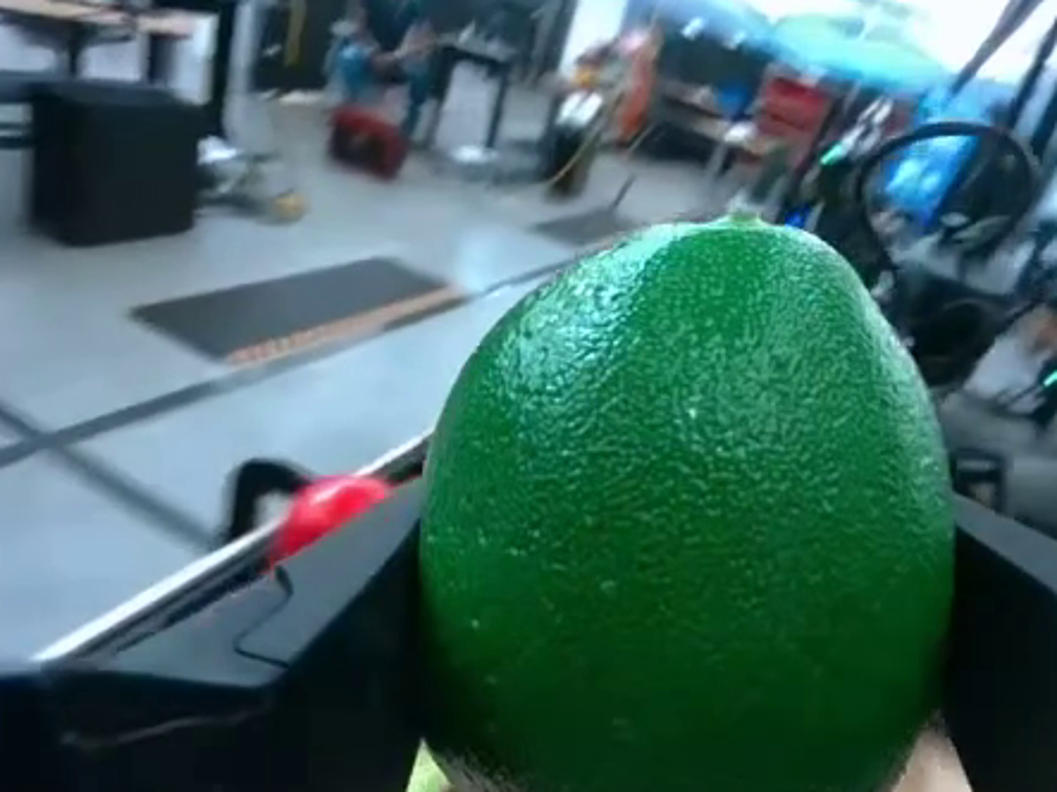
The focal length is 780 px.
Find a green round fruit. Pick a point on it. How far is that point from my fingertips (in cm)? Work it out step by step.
Where the fingertips would meet: at (689, 515), depth ≈ 11.0 cm
Green round fruit: at (683, 495), depth ≈ 7.3 cm
Forward = object depth - fingertip depth = 7.3 - 11.0 = -3.7 cm
Right of the fingertips ≈ -0.4 cm
Down from the fingertips ≈ -0.8 cm
Total distance = √(forward² + right² + down²) = √((-3.7)² + (-0.4)² + (-0.8)²) = 3.8 cm
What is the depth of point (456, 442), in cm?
8.4
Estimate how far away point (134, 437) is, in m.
2.071
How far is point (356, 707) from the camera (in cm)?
7.2
